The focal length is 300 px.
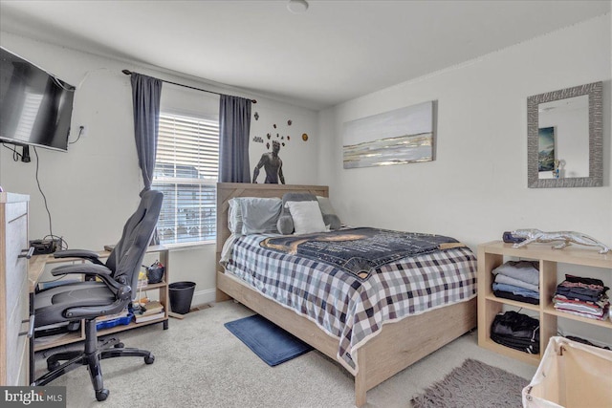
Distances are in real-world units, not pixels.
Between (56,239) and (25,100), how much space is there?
1102 millimetres

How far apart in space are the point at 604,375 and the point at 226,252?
9.39 feet

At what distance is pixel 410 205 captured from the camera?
11.0 feet

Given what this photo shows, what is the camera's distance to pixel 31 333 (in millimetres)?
1267

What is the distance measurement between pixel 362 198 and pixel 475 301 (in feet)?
5.96

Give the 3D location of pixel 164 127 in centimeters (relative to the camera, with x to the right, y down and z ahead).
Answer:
(-149, -81, 315)

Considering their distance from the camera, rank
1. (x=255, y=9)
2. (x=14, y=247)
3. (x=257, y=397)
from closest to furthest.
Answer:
(x=14, y=247) < (x=257, y=397) < (x=255, y=9)

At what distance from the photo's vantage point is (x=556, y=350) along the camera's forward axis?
1494 mm

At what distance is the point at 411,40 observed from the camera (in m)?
2.45

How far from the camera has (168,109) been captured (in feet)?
10.3

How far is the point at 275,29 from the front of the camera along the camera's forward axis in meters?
2.29

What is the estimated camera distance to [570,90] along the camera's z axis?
2.27 metres

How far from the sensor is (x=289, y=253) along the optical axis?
2.35 meters

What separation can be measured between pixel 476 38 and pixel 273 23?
1653 mm

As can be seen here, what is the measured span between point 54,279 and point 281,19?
9.19ft

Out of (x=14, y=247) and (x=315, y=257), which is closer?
(x=14, y=247)

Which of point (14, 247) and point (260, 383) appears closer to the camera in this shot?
point (14, 247)

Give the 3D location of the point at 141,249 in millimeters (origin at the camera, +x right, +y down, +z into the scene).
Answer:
(-1029, 286, 1858)

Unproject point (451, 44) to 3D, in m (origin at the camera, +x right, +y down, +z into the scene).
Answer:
(1.24, -1.35, 2.52)

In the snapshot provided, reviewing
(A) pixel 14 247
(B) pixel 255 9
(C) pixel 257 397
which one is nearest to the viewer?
(A) pixel 14 247

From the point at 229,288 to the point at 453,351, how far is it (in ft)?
7.03

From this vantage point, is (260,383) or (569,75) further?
(569,75)

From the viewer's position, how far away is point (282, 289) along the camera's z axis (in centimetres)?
222
